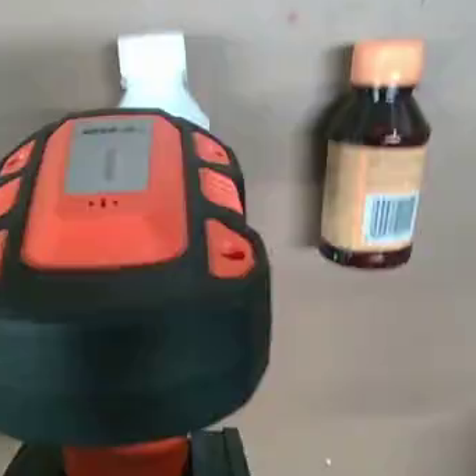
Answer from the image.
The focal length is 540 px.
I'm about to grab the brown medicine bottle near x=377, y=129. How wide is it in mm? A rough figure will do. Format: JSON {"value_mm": 41}
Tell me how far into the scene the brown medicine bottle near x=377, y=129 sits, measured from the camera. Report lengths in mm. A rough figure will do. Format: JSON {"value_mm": 230}
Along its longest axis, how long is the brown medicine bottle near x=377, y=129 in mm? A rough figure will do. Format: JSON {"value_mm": 98}
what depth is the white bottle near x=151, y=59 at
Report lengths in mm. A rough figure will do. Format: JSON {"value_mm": 222}
